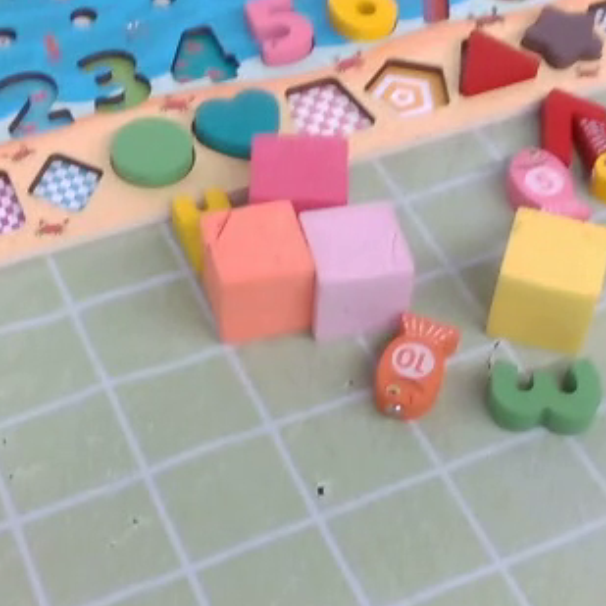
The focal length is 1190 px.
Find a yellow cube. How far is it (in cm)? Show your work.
Pixel: (554, 265)
Edges: (534, 345), (567, 218)
Apparent size = sqrt((567 - 534)^2 + (345 - 218)^2) = 131 px
Real size: about 4.7 cm
Distance = focal length * real size / apparent size = 1190 * 4.7 / 131 = 42.7 cm
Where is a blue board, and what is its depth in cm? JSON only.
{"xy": [0, 51], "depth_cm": 53.0}
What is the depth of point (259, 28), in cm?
52.7
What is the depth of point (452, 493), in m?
0.408
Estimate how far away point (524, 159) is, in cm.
48.2
